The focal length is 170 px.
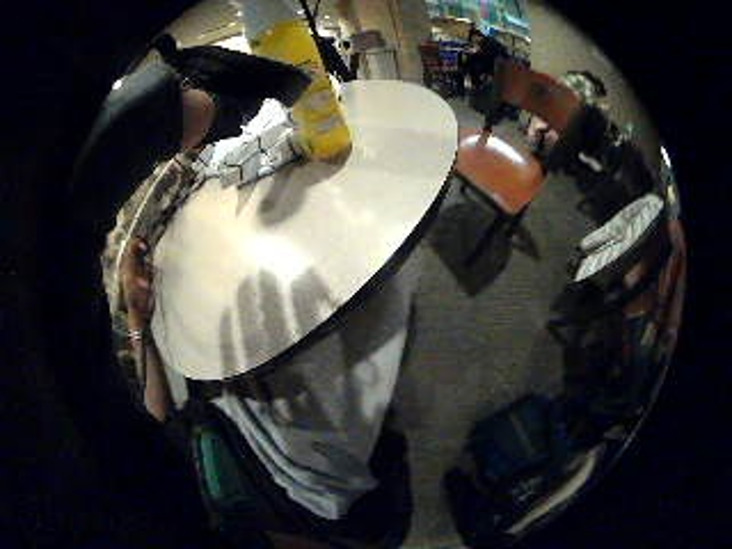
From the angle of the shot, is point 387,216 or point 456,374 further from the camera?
point 456,374

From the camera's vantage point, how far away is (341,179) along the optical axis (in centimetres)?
13.7

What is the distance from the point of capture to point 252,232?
13.4 centimetres

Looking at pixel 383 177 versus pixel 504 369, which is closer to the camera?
pixel 383 177

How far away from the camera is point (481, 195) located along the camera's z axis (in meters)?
0.434

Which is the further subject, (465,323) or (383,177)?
(465,323)

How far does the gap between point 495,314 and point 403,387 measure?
1.749 ft

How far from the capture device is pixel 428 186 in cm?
11.3

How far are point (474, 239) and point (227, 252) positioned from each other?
38.19 inches

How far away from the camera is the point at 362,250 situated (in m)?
0.102

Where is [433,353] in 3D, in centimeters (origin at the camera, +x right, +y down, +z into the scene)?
(27.1, 39.0, 67.9)

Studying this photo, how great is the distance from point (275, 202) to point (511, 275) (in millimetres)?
990

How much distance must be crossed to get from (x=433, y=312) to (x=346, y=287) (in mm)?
741

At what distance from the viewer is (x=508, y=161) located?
0.448 meters

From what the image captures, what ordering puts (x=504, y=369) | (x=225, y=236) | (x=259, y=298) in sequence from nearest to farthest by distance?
(x=259, y=298) < (x=225, y=236) < (x=504, y=369)

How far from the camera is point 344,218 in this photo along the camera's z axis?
0.382ft

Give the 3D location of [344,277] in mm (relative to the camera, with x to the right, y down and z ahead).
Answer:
(-16, 8, 97)

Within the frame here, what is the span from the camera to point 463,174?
457 millimetres

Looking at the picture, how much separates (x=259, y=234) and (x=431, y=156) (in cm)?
16.1

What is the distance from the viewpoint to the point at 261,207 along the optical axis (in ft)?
0.481

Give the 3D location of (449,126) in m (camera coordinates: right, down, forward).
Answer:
(0.085, -0.151, 0.146)

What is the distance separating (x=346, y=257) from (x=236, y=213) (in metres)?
0.150

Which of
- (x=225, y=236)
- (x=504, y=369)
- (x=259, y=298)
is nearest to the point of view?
(x=259, y=298)
